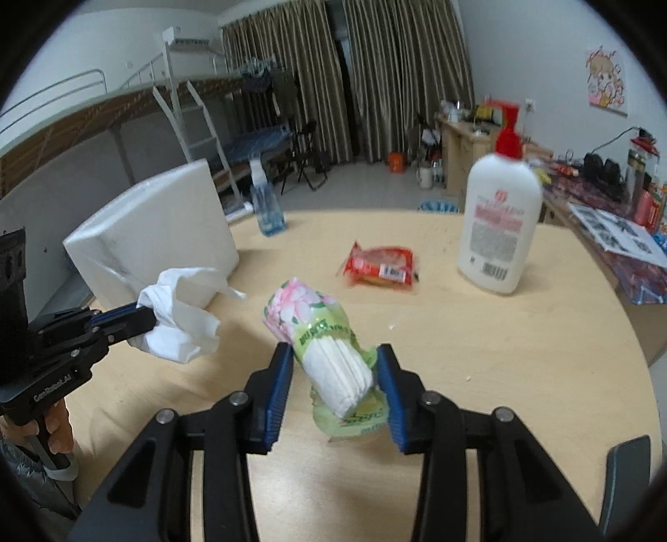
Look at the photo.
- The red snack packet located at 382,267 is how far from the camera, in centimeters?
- Roughly 27.0 centimeters
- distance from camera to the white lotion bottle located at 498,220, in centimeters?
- Roughly 19.5 centimeters
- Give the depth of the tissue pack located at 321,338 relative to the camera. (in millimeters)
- Roughly 100 millimeters
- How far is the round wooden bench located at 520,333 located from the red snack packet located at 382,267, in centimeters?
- Roughly 16.5 centimeters
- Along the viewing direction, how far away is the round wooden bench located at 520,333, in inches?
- Roughly 7.8 inches
